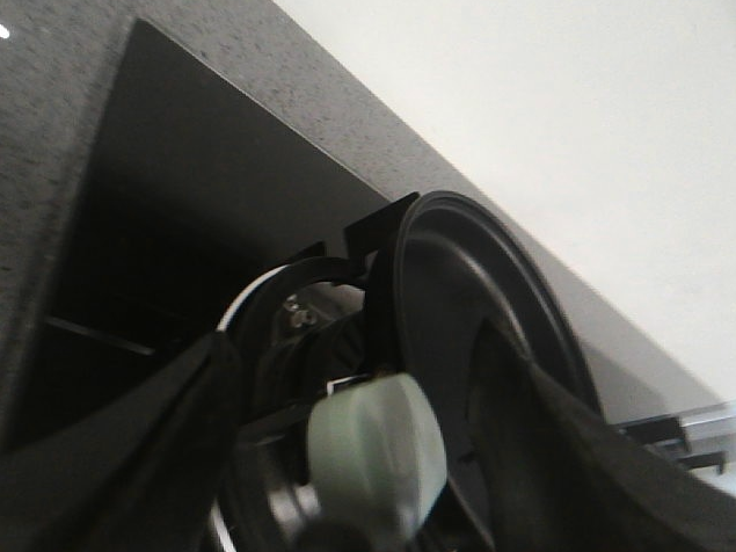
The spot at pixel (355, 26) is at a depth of 0.38m.
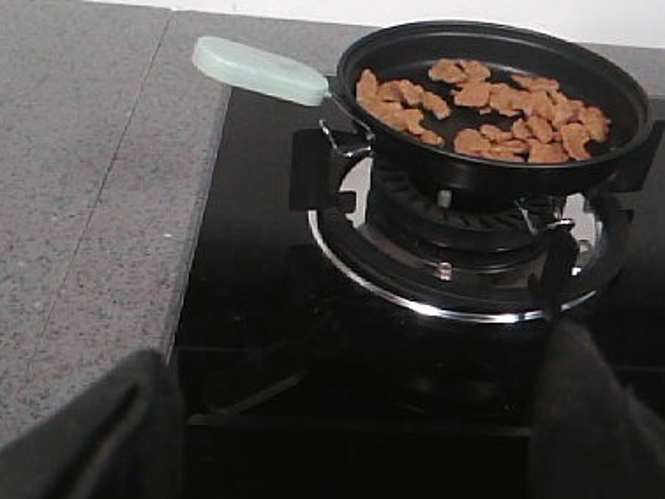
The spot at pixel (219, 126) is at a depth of 0.57m.
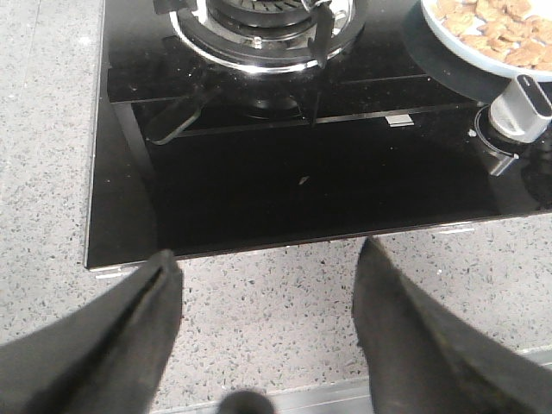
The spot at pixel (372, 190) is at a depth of 0.30m.
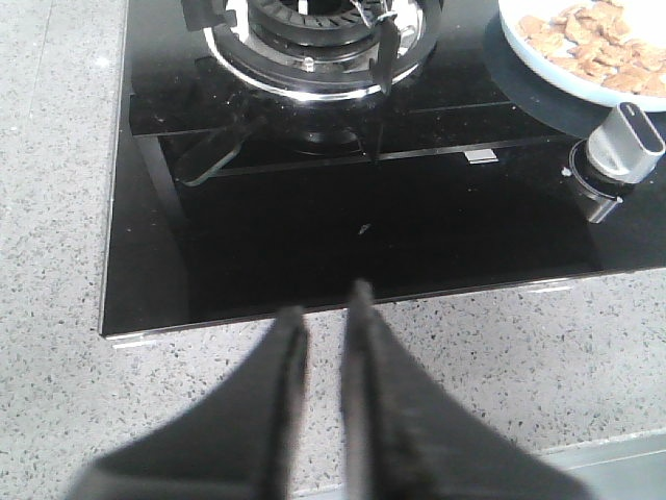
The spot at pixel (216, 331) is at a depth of 0.27m.
